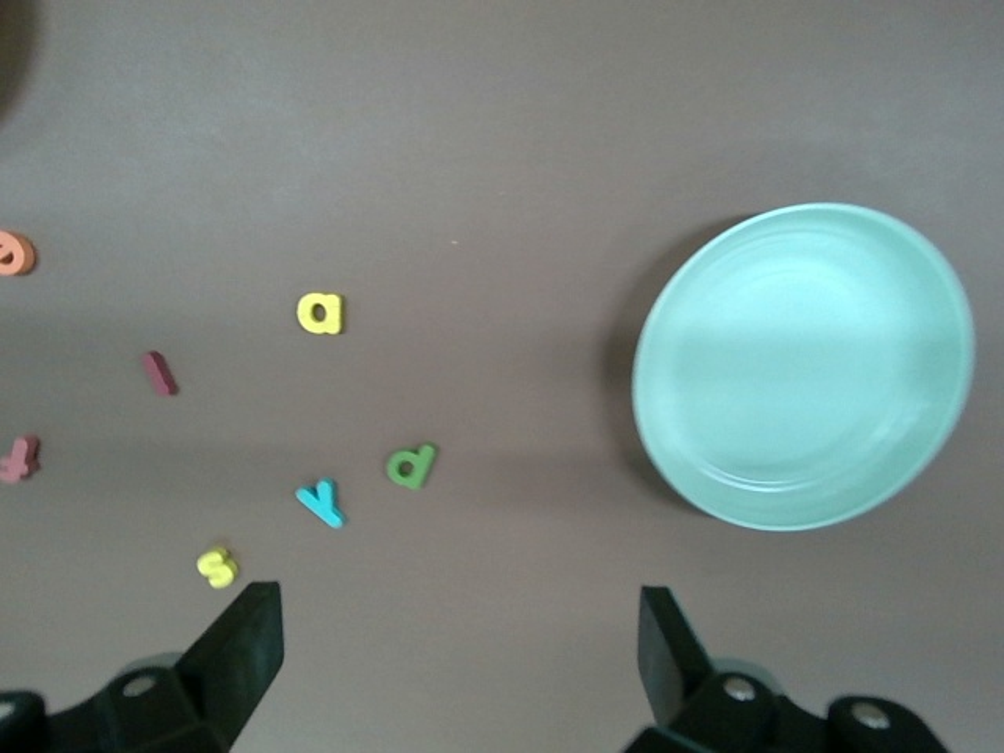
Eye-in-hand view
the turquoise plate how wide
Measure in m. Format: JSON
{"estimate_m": 0.199}
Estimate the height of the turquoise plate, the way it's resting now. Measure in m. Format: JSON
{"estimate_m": 0.026}
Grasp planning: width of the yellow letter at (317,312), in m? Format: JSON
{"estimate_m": 0.027}
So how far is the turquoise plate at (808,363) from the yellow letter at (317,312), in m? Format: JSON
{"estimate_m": 0.306}
